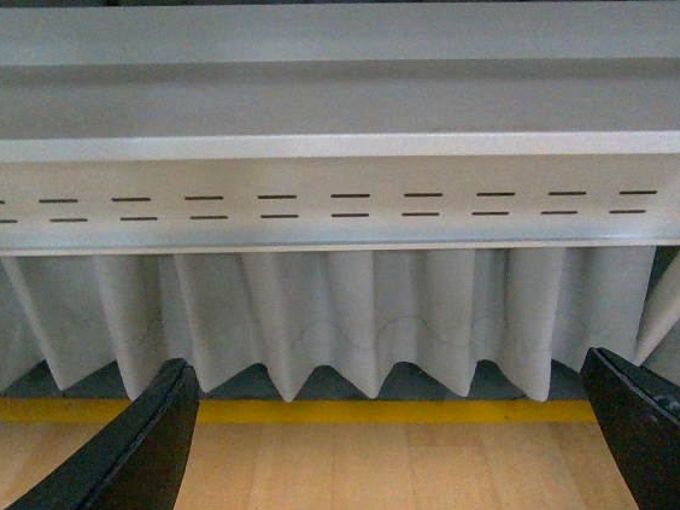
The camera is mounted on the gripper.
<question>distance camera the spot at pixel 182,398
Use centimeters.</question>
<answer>It's roughly 8.8 cm from the lens.</answer>
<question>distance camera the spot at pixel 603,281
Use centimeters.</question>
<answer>It's roughly 69.0 cm from the lens.</answer>
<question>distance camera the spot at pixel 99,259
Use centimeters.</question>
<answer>It's roughly 66.0 cm from the lens.</answer>
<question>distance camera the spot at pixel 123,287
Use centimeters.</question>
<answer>It's roughly 68.7 cm from the lens.</answer>
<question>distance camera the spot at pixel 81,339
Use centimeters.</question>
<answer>It's roughly 79.8 cm from the lens.</answer>
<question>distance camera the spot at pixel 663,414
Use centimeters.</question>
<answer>It's roughly 7.7 cm from the lens.</answer>
